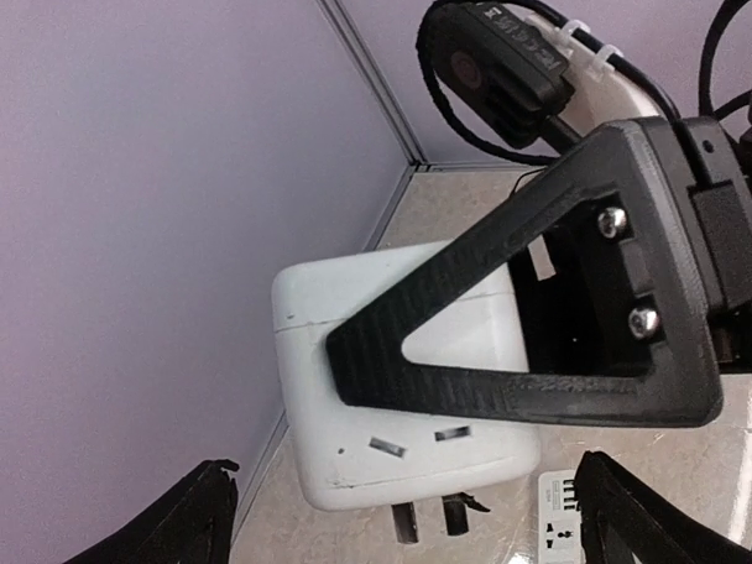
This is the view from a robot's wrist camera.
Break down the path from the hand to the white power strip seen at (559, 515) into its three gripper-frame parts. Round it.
18 centimeters right / 35 centimeters down / 19 centimeters forward
